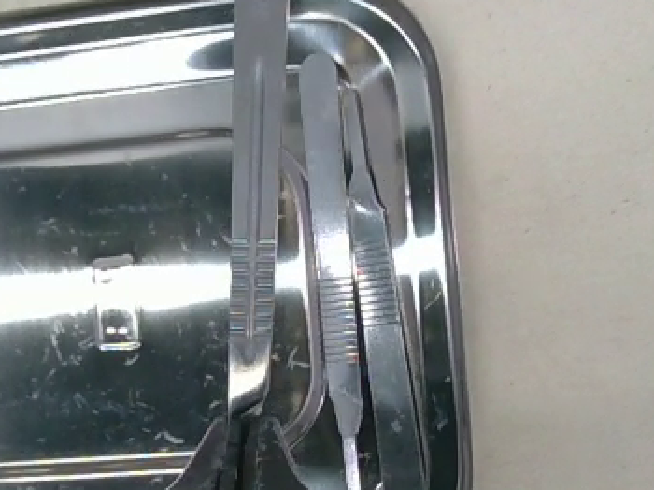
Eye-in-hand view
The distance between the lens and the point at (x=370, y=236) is 19.7 cm.
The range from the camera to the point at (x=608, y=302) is 19.3 cm.
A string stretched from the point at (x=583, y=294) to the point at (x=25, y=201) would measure 15.6 cm.
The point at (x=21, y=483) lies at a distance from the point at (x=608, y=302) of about 17.0 cm.
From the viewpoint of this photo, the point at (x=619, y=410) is 19.0 cm away.
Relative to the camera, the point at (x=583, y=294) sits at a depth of 19.3 cm.
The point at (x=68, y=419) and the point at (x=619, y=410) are 15.0 cm apart.
